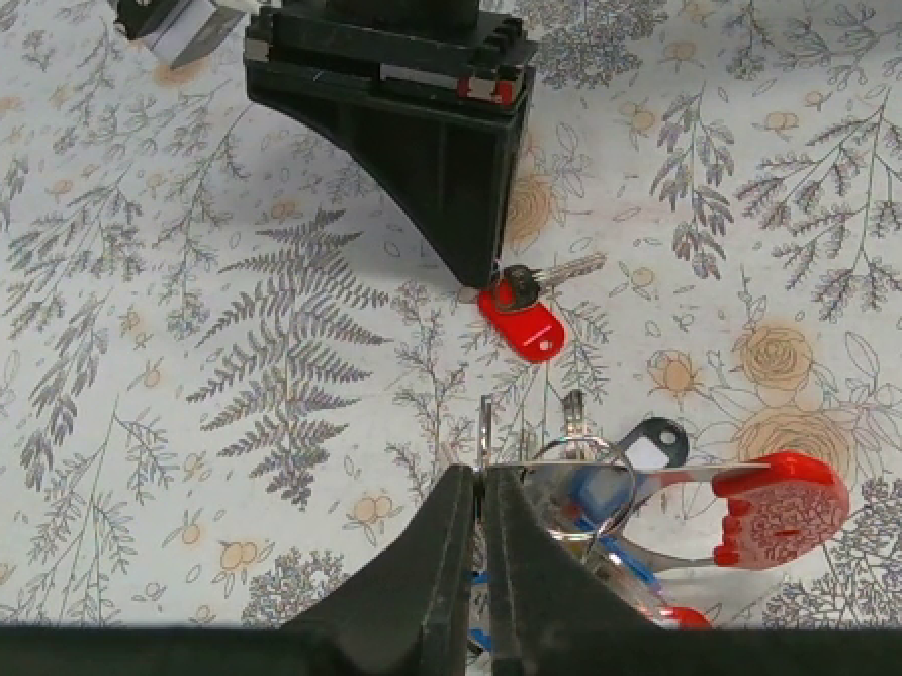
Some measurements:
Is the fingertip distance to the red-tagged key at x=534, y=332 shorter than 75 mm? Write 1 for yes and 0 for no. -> 0
